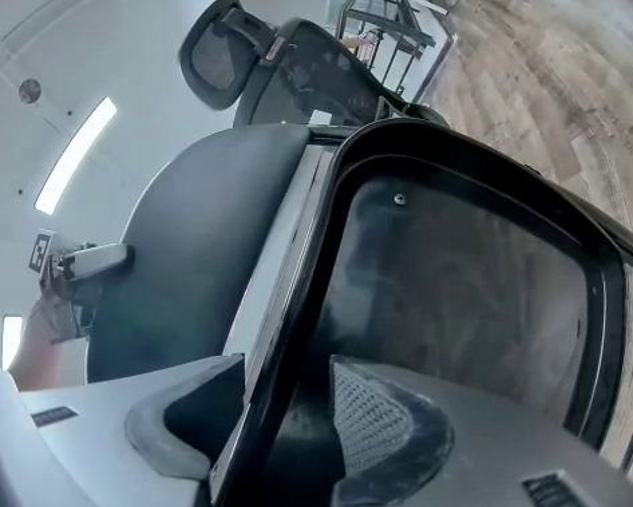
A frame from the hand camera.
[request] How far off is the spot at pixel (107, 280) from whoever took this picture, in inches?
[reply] 5.9 in
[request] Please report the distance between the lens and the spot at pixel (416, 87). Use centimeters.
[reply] 173.8 cm
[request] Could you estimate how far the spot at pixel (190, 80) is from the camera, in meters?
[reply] 0.302 m
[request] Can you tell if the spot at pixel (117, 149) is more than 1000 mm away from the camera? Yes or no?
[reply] yes
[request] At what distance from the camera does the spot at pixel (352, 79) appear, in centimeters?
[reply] 50.9 cm
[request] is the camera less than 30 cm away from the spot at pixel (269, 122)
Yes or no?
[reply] no
